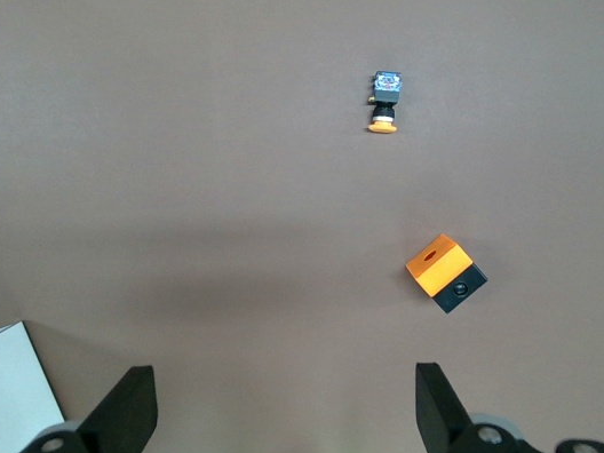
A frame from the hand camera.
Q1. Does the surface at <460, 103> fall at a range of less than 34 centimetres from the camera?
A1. no

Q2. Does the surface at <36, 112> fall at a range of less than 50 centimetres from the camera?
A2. no

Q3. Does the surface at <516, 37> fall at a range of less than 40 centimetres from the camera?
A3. no

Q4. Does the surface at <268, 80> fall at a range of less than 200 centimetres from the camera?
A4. yes

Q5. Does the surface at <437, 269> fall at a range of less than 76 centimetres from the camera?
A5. yes

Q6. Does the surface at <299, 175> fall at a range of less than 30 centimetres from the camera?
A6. no

